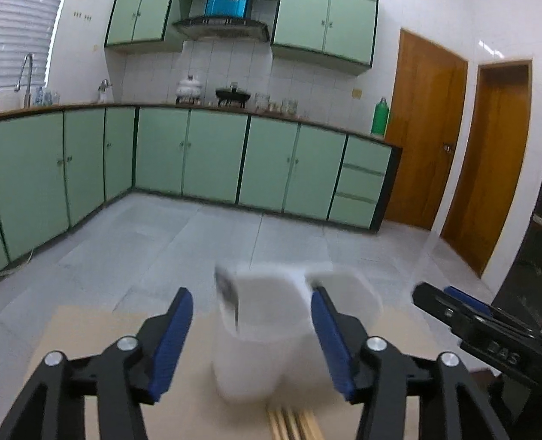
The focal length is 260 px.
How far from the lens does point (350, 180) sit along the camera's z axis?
6.418ft

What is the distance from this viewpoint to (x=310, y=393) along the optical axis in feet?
0.80

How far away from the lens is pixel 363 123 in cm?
230.1

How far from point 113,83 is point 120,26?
622mm

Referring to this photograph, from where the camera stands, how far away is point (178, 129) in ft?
6.21

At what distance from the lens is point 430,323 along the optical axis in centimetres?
115.1

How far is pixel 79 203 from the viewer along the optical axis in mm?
1325

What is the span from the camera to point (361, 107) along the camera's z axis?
2243 millimetres

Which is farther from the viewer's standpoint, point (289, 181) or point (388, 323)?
point (289, 181)

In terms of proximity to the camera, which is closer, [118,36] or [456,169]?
[118,36]

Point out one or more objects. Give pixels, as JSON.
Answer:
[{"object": "white holder", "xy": [268, 335]}]

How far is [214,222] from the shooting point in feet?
5.98

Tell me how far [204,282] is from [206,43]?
2215mm

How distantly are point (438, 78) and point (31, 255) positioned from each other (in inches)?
142.73

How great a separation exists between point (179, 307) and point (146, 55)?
2937 mm

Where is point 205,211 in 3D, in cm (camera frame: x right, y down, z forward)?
(-50.2, -6.6, 197.9)

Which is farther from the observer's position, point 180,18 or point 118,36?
point 180,18

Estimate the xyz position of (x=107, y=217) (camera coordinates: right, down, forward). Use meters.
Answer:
(-1.132, -0.026, 1.582)
